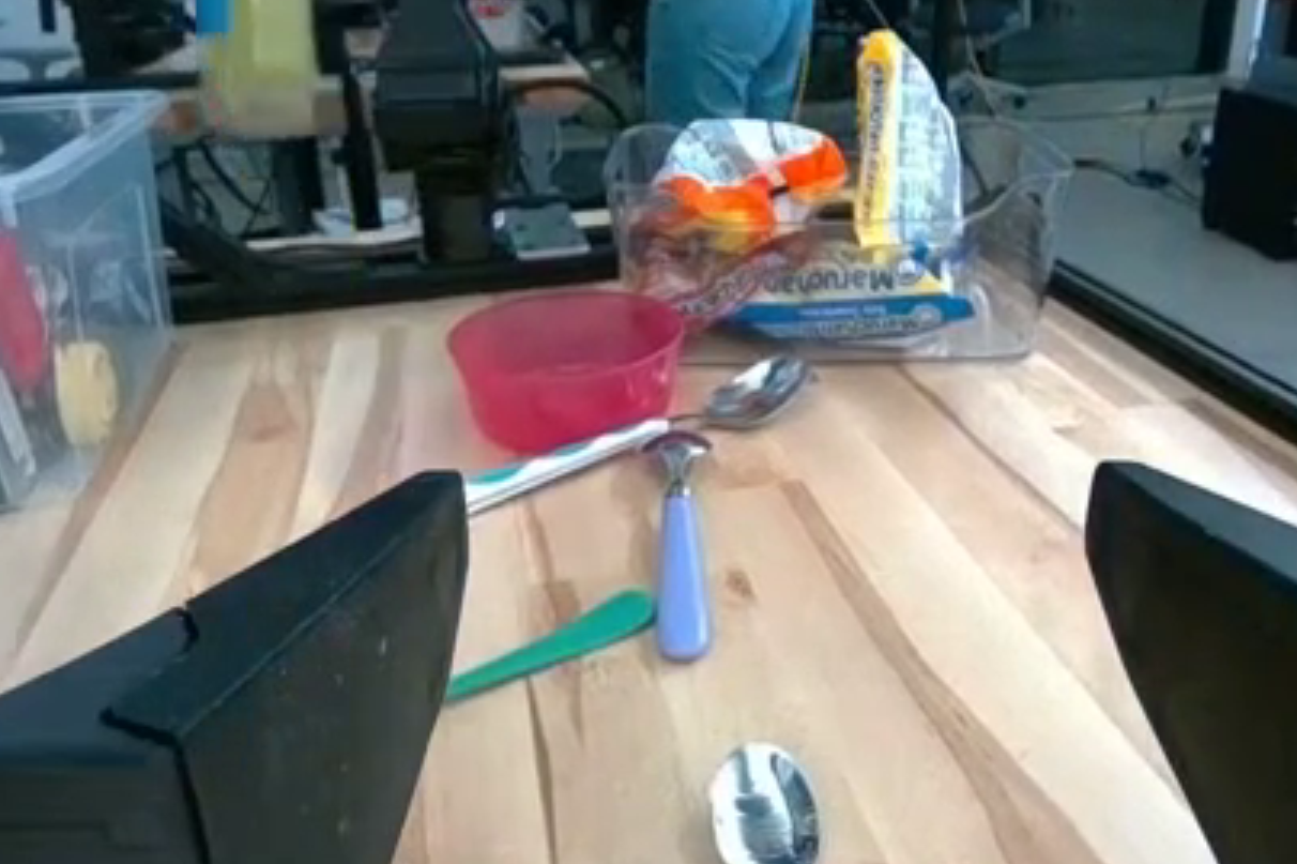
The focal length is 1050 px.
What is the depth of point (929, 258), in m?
0.591
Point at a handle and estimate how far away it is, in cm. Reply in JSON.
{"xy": [499, 483], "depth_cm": 45.6}
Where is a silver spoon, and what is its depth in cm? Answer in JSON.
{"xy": [762, 801], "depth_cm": 28.4}
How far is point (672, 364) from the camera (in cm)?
52.0
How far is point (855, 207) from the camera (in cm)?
59.5
